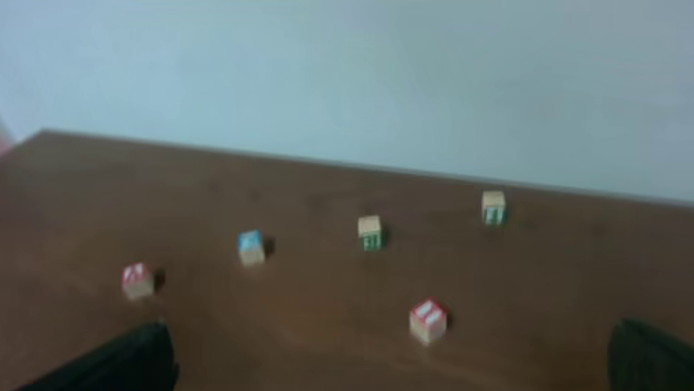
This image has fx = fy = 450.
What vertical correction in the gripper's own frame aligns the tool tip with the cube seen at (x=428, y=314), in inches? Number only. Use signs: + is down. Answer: 10.3
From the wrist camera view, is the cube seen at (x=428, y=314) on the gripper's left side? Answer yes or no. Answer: no
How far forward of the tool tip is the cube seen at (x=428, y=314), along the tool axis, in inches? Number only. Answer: 12.7
